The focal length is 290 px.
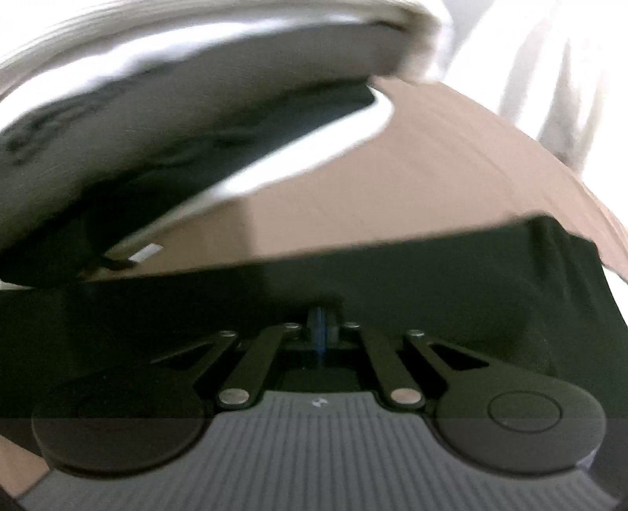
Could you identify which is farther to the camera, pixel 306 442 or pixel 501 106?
pixel 501 106

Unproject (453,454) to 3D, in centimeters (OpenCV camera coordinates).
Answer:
(2.7, 3.8, 4.3)

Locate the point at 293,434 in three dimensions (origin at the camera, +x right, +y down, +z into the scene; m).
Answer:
(-0.005, 0.036, 0.052)

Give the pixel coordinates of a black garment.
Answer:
[451,275]

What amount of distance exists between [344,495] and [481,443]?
0.03 meters

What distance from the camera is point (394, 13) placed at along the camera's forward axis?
0.17 meters

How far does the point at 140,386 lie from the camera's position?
0.06 meters

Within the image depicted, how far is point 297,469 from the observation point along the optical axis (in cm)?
4.3

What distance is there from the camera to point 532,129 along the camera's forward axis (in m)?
0.50

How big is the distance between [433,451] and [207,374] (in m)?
0.06

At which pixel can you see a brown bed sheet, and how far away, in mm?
(432, 169), 256 mm

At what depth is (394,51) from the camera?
0.21 metres

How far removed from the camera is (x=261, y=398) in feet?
0.21

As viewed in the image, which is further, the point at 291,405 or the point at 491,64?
the point at 491,64

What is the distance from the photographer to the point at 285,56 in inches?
6.68

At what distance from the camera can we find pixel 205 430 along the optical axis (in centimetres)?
5.1

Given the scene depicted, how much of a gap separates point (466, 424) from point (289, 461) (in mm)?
37

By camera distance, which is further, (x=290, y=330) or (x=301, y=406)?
(x=290, y=330)

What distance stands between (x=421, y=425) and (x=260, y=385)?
4.0 cm
